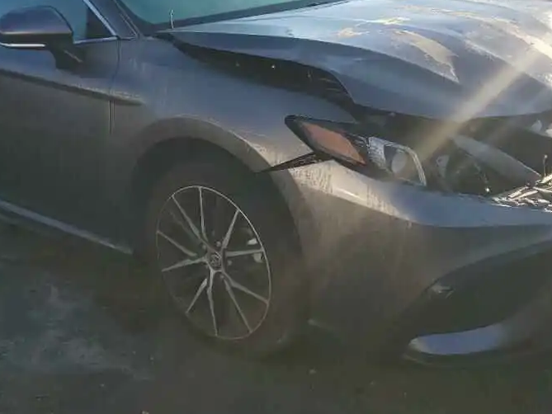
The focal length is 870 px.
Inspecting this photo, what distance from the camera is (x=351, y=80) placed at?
283 centimetres

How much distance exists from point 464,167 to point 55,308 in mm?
1935

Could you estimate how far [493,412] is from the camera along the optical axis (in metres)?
2.96

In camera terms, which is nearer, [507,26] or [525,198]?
[525,198]

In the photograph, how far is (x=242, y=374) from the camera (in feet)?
10.6

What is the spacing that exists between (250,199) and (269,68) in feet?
1.50

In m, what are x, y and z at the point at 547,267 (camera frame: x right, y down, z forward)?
(0.80, 0.18, 2.65)

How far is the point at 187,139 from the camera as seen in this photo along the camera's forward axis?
3.15m

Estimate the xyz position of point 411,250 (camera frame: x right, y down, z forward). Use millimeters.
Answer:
(402, 128, 2645)

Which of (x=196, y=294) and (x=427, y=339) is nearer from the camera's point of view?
(x=427, y=339)

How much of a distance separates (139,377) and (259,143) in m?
0.99

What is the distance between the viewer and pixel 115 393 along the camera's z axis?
311 cm

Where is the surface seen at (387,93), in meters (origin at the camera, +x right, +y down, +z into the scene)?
(0.36, -0.36, 2.81)

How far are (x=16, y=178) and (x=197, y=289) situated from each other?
3.72 feet

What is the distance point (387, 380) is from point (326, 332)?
1.32 ft

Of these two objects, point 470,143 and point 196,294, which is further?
point 196,294

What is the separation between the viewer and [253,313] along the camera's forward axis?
312cm

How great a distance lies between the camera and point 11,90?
3774 mm

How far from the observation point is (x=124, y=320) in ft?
12.0

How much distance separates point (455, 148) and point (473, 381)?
2.96 ft

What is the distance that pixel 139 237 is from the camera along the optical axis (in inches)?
136
